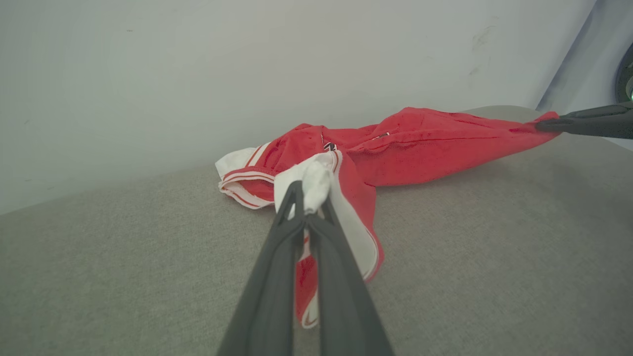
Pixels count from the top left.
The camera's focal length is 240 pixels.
Depth reading at the point at (543, 234) (m)?
Answer:
Roughly 0.257 m.
What's the z-distance of the point at (115, 108) from the camera (m)?
Answer:
About 0.429 m from the camera.
Checking: how far is the point at (222, 65) from the point at (115, 108) (m)?
Answer:
Looks like 0.209 m.
As seen in the photo, which lies farther from the camera: the point at (79, 343) or the point at (222, 65)?
Answer:
The point at (222, 65) is further.
